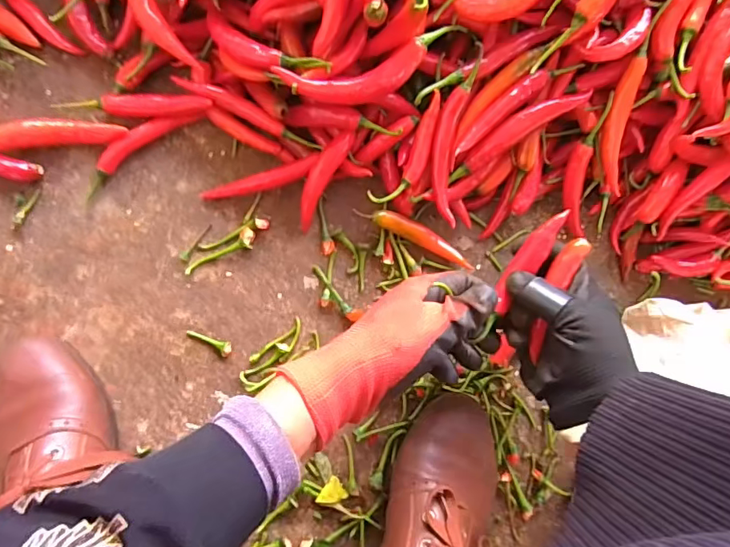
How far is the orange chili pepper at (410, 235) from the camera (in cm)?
45.1
